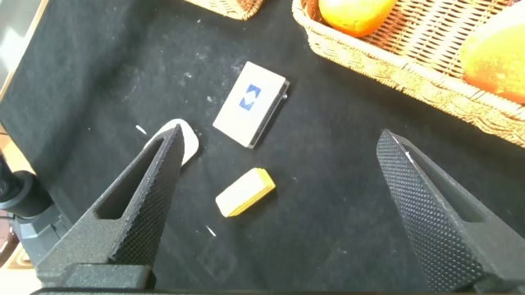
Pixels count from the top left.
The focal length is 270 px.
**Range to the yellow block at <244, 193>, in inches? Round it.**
approx. 12 in

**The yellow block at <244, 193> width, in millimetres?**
approx. 34 mm

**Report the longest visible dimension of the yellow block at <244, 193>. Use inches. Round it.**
approx. 3 in

